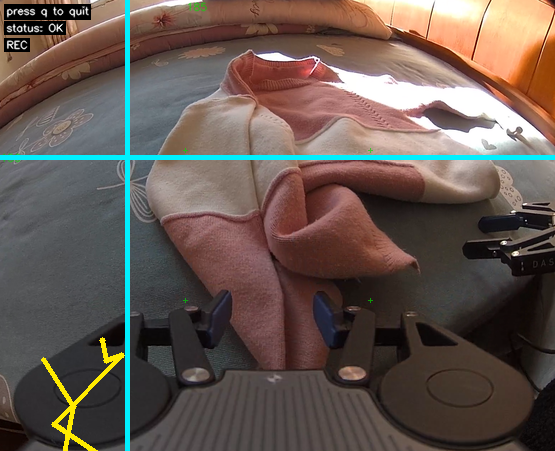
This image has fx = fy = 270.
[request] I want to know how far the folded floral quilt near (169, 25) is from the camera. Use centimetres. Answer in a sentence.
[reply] The camera sees the folded floral quilt near (169, 25) at a depth of 69.0 cm.
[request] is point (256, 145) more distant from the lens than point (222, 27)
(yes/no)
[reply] no
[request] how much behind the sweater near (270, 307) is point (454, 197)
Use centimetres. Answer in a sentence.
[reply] Seen from the camera, point (454, 197) lies further off than the sweater near (270, 307) by about 8.3 cm.
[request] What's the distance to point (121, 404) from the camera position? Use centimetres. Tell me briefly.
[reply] Point (121, 404) has a depth from the camera of 4.1 cm.
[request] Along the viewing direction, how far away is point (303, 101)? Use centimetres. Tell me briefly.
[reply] The distance from the camera to point (303, 101) is 41.1 cm.
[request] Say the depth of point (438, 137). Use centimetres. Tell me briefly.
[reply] The camera is separated from point (438, 137) by 33.9 cm.
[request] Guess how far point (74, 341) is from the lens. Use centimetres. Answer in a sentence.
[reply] From where the picture was taken, point (74, 341) is about 17.0 cm away.
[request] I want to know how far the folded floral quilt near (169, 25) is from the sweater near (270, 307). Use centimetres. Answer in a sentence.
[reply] A string stretched from the folded floral quilt near (169, 25) to the sweater near (270, 307) would measure 100.3 cm.
